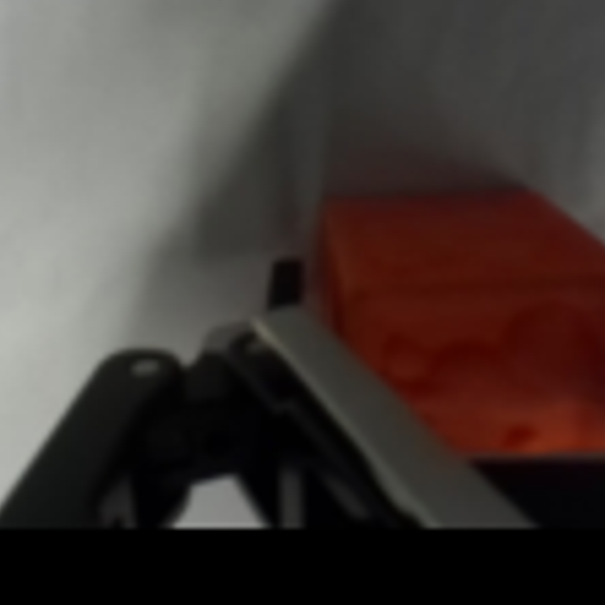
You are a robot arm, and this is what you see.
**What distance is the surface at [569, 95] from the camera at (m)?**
0.158

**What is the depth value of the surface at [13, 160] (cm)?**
15.8

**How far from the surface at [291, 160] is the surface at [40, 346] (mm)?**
84

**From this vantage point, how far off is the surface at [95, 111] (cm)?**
15.3

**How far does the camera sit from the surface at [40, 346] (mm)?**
181

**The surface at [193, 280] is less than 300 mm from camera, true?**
Yes

